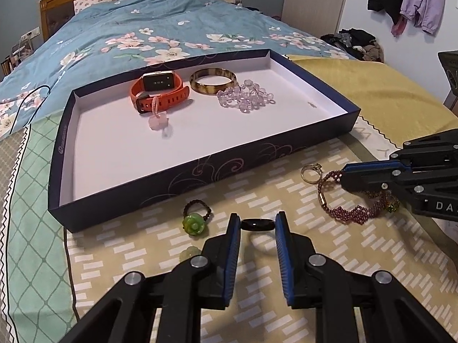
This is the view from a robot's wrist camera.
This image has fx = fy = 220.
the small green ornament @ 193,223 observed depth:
13 cm
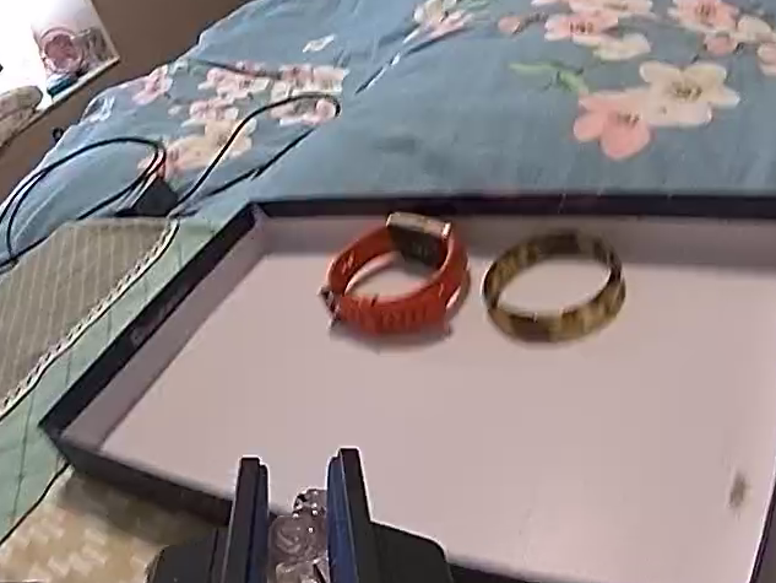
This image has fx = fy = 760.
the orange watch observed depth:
36 cm
